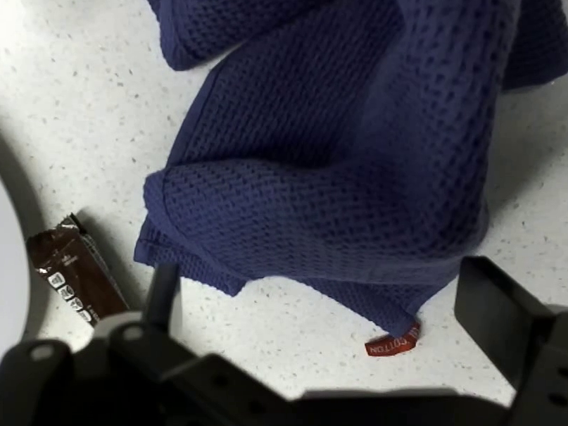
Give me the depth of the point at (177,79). 260 mm.
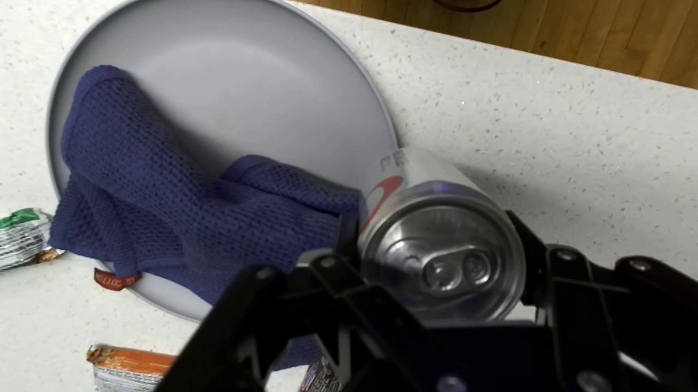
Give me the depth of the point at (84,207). 313 mm.
